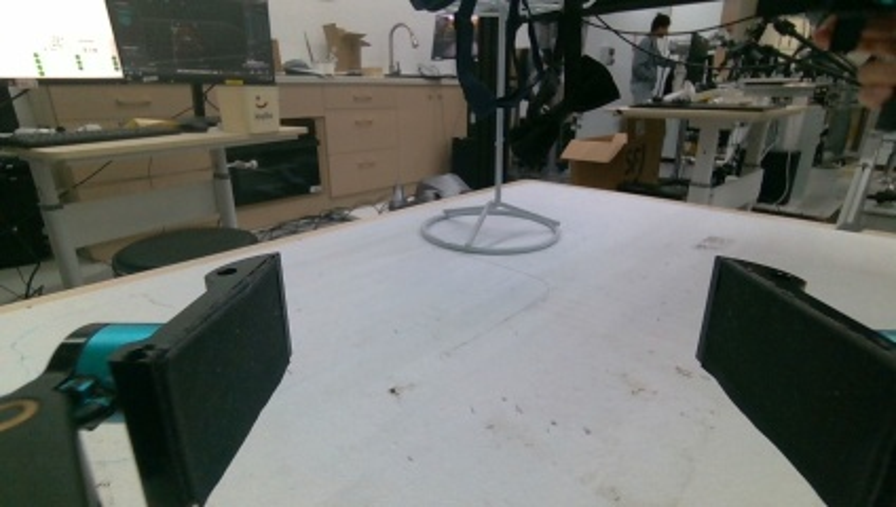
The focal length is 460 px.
Input: width of the cardboard box at (248, 102)?
Output: roughly 0.18 meters
